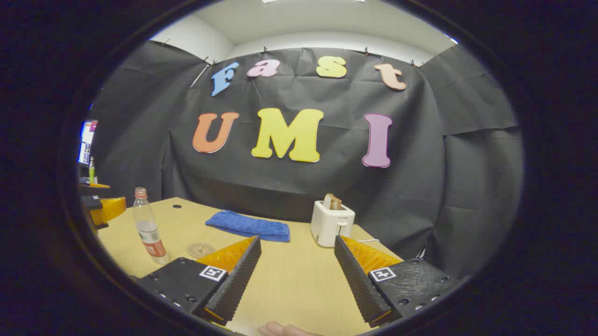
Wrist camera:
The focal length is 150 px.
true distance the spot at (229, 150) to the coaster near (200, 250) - 59.8 centimeters
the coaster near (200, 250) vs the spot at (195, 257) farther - the coaster near (200, 250)
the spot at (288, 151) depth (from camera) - 71.3 centimeters
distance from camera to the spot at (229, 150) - 74.7 centimeters
